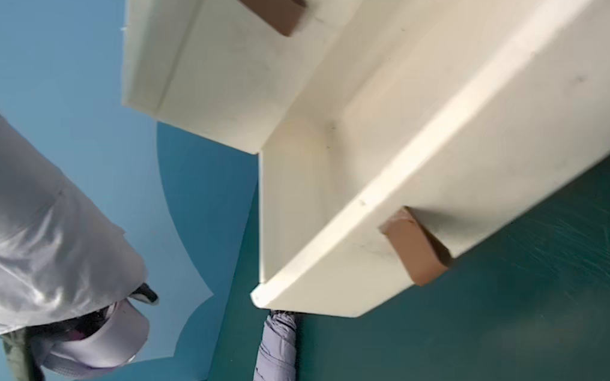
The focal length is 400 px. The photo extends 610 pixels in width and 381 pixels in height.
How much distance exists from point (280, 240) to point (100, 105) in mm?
596

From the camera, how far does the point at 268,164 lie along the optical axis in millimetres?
337

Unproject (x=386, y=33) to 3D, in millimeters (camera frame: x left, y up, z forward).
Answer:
(-62, 105, 299)

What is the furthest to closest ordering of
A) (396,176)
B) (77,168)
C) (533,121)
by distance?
1. (77,168)
2. (396,176)
3. (533,121)

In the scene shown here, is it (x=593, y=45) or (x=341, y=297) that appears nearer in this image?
(x=593, y=45)

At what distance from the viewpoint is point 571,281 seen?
227 millimetres

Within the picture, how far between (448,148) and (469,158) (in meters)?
0.012

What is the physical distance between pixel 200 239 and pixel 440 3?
2.155 feet

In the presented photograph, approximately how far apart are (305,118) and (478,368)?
0.232 m

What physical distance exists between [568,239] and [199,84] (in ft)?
0.860

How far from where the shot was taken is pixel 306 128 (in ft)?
1.201

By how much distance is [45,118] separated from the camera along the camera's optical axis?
0.745 m

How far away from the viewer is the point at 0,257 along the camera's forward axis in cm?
17.8

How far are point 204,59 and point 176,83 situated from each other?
0.028m

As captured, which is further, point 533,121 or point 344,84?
point 344,84

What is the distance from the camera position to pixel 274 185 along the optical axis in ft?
1.076

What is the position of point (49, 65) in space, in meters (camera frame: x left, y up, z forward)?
(0.408, 0.185, 0.748)

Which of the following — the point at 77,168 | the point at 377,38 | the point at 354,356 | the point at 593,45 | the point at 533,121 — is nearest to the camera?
the point at 593,45

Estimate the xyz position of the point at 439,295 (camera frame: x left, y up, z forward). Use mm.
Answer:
(-114, -82, 321)

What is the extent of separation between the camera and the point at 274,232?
30.5cm

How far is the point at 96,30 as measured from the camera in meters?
0.772

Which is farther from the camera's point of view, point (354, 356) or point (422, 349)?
point (354, 356)

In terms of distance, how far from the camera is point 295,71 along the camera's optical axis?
0.935ft
